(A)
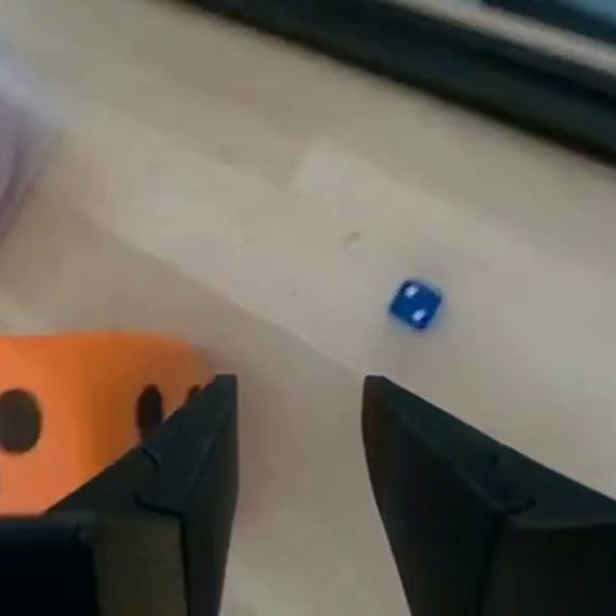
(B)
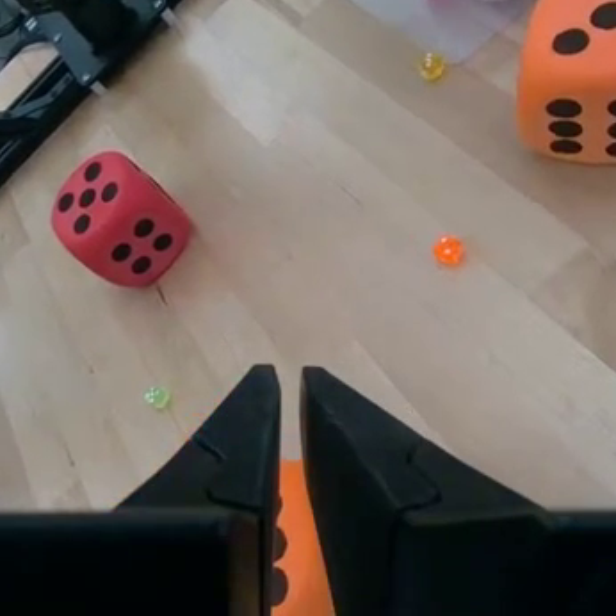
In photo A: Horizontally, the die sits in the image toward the right.
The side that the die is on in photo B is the left.
